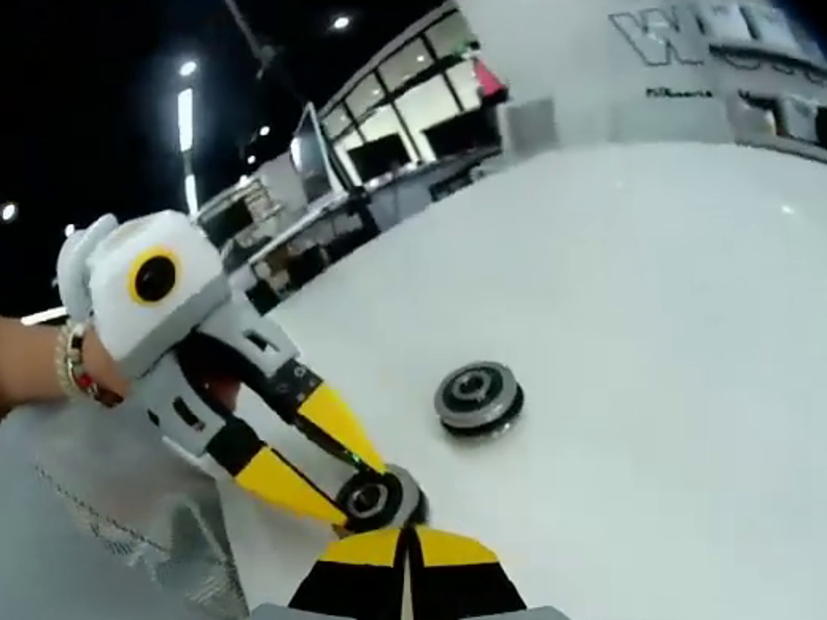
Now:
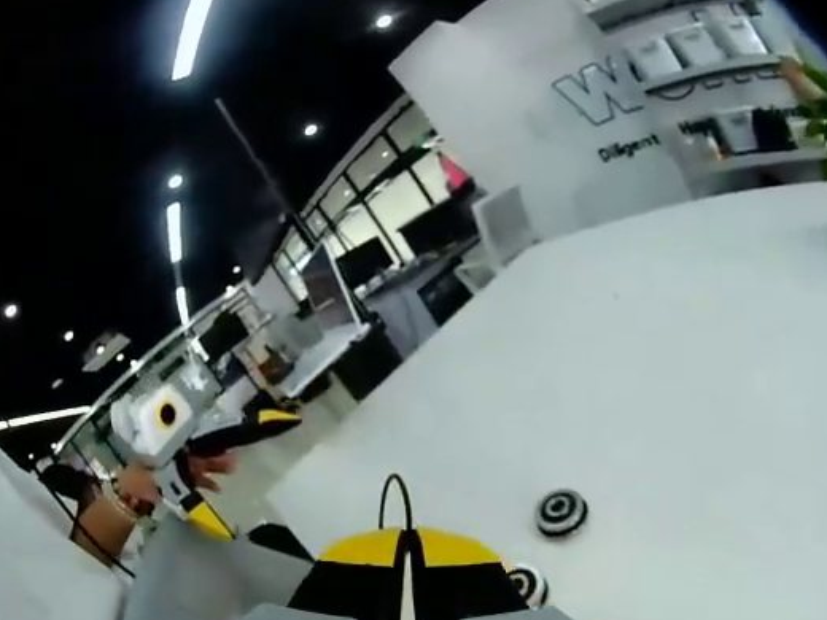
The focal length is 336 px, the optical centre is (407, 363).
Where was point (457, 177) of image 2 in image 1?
[490, 85]
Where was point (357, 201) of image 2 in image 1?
[385, 101]
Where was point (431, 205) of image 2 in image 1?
[460, 111]
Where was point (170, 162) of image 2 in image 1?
[183, 50]
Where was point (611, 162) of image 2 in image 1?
[658, 103]
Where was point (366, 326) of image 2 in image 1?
[343, 195]
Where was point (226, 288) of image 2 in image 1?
[239, 178]
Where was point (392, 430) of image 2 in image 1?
[337, 294]
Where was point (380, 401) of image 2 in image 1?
[342, 270]
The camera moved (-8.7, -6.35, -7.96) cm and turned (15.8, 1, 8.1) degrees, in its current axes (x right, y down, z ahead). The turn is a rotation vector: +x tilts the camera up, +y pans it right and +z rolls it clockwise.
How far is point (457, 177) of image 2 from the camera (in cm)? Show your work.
In image 1: (490, 85)
Lens distortion: too large to triangulate
Depth by eye ~ 227.4 cm
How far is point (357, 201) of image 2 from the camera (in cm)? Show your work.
In image 1: (385, 101)
Lens distortion: too large to triangulate
Depth by eye ~ 415.8 cm
